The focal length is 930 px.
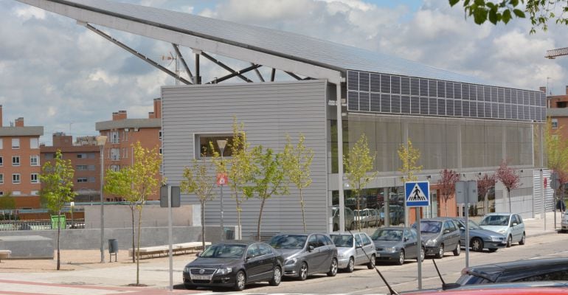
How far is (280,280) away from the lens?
27844mm

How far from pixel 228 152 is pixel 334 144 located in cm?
538

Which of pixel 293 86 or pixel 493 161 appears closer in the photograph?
pixel 293 86

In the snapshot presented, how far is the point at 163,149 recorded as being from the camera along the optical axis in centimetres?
4659

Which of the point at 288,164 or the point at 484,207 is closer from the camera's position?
the point at 288,164

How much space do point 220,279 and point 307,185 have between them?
18216mm

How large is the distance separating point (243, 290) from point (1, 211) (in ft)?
177

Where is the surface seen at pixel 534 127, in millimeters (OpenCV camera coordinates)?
(20490, -1599, 76188)

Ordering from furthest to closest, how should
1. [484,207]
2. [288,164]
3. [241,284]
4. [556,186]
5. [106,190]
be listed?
1. [484,207]
2. [556,186]
3. [288,164]
4. [106,190]
5. [241,284]

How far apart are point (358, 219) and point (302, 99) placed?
21.5 feet

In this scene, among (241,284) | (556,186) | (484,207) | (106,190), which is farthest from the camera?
(484,207)

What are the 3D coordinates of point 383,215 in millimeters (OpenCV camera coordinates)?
(5380, 3673, 50125)

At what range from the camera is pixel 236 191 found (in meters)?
41.2

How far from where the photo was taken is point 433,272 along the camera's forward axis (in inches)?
1205

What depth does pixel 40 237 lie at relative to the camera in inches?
1511

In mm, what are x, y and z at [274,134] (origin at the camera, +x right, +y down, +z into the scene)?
(-485, -628, 45312)

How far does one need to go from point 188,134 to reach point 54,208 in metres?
14.2

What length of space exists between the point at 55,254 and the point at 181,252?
5273mm

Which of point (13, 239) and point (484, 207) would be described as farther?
point (484, 207)

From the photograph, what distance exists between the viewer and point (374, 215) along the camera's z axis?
48938mm

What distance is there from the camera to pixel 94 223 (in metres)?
45.2

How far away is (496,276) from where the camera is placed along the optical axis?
32.3 ft

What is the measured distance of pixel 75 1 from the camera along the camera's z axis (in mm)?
47219
